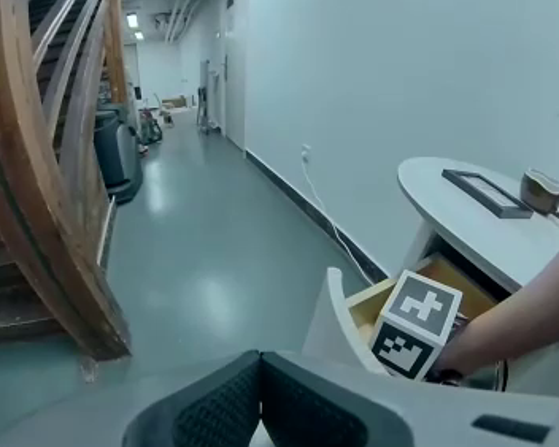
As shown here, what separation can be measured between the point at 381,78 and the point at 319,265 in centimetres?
95.7

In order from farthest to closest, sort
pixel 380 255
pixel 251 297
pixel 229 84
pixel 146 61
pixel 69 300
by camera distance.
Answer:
pixel 146 61
pixel 229 84
pixel 380 255
pixel 251 297
pixel 69 300

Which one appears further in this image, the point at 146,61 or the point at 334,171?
the point at 146,61

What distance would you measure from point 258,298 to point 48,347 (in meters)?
0.964

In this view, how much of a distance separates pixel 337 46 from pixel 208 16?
3220mm

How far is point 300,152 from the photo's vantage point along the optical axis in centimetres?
165.1

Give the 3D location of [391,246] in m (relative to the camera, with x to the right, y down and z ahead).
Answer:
(0.530, 0.105, 1.089)

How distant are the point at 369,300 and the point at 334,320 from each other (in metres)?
0.140

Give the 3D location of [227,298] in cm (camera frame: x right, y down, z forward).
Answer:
(-23.3, 34.5, 104.1)

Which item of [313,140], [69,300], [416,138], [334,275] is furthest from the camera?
[313,140]

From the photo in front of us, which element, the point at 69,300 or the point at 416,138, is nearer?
the point at 69,300

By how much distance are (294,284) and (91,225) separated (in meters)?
1.085

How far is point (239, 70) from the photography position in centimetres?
239.8

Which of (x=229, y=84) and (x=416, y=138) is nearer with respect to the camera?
(x=416, y=138)

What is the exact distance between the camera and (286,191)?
6.360 ft

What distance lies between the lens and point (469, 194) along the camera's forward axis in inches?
14.58

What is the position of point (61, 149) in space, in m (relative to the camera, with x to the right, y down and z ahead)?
(-0.789, -0.286, 0.659)

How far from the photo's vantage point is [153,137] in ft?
10.183

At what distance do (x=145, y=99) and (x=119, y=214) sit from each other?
131.35 inches

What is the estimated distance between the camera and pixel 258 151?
2338mm

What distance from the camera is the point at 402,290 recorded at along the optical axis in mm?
224

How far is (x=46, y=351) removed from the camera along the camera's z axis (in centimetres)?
64.8

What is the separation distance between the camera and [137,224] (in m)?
1.441
